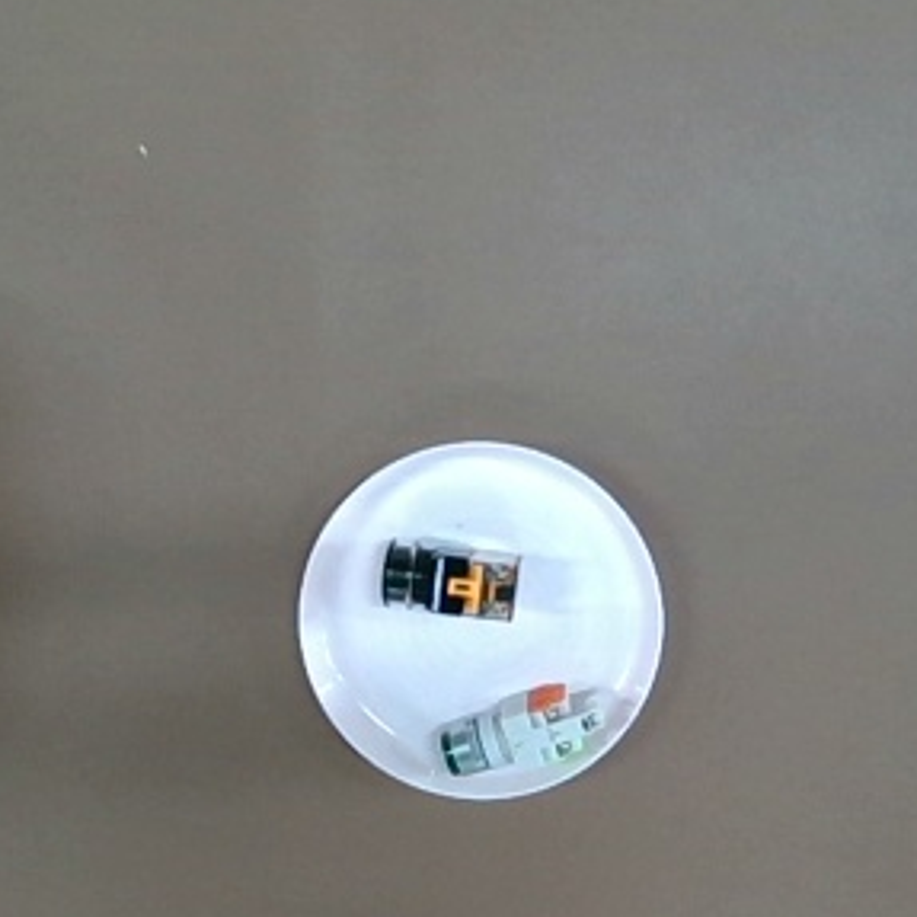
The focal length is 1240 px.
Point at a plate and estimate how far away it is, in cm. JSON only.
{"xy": [400, 672], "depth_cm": 64.5}
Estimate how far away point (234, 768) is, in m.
0.66
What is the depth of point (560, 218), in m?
0.62
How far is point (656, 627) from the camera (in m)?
0.63
